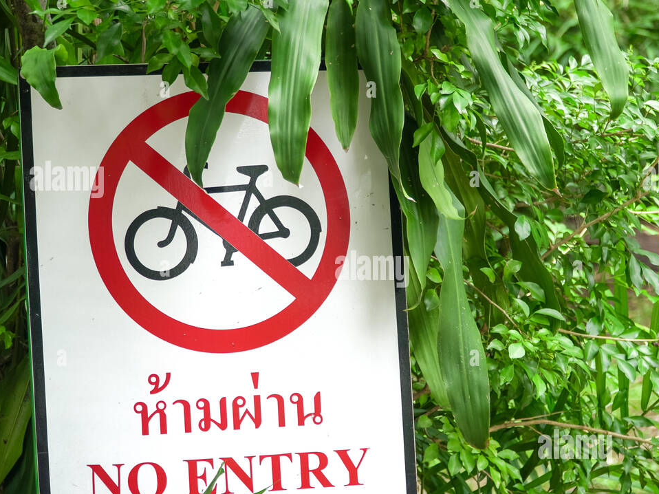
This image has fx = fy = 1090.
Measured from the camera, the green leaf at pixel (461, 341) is 4.3 feet away.
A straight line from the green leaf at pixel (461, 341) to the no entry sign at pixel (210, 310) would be 1.0 feet long.
